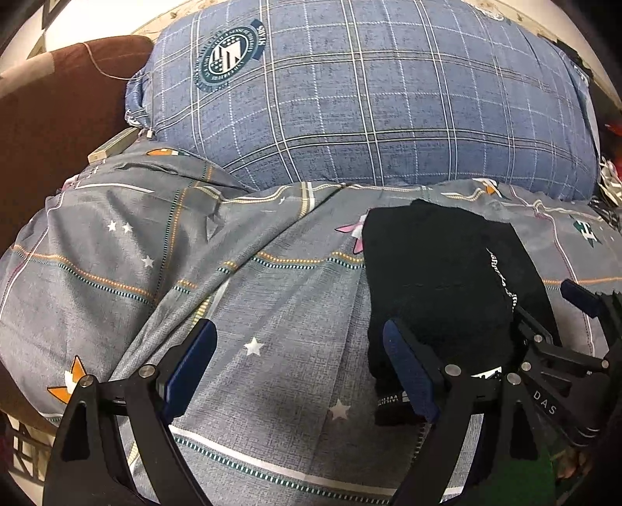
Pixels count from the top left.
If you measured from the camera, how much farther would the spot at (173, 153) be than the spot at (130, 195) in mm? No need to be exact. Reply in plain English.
91 millimetres, approximately.
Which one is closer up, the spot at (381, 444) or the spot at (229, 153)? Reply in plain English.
The spot at (381, 444) is nearer.
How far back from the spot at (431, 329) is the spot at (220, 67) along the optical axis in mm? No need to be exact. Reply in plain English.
Close to 210 millimetres.
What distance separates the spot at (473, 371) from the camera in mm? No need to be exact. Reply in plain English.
Its depth is about 107 millimetres.
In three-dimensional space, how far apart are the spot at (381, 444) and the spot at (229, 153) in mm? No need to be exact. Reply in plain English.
They're about 476 millimetres apart.
